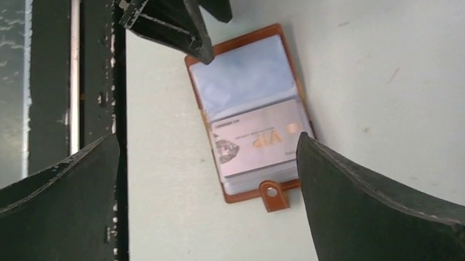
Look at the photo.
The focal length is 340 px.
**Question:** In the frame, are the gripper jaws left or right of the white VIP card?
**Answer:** left

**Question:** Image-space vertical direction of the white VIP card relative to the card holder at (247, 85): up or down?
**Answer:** down

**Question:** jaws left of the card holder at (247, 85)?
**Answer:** yep

